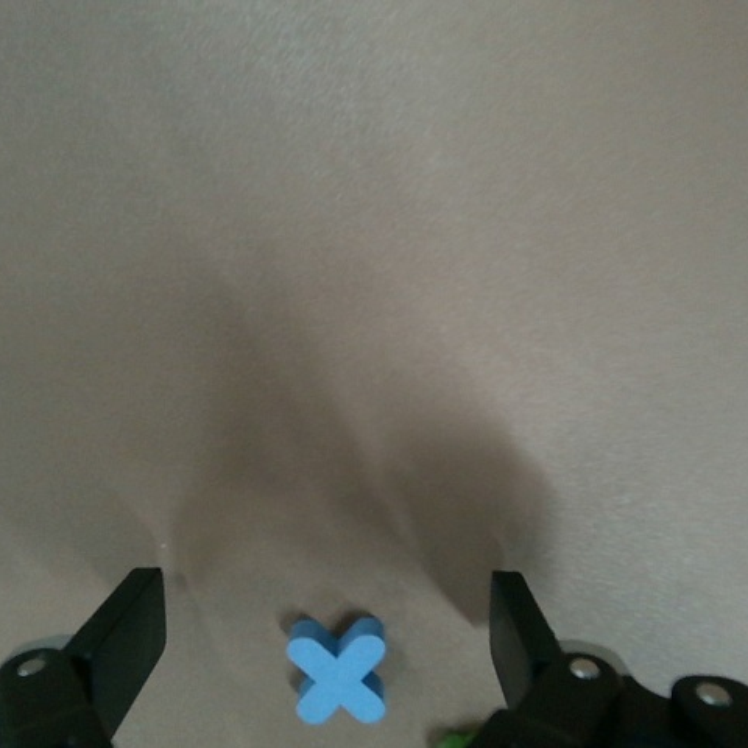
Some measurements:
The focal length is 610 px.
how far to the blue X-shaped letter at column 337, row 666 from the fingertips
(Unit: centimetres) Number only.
1.8
